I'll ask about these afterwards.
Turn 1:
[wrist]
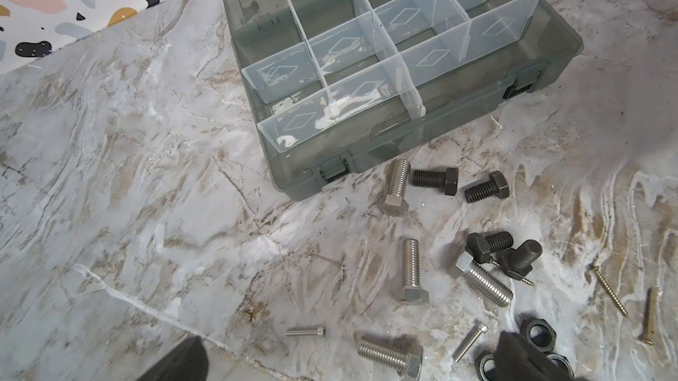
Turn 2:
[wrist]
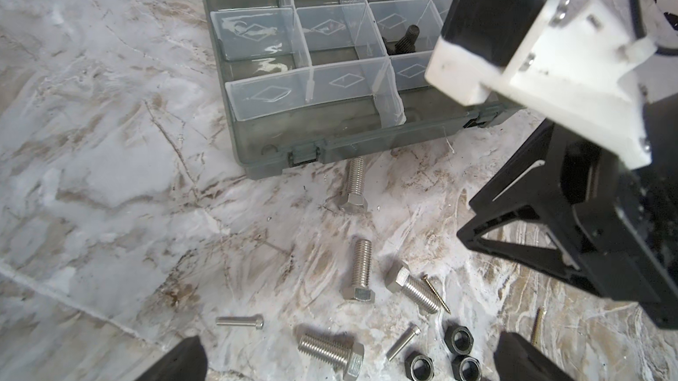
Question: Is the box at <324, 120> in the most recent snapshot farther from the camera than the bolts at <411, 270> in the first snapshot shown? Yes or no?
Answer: yes

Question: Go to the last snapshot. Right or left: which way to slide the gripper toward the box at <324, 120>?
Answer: left

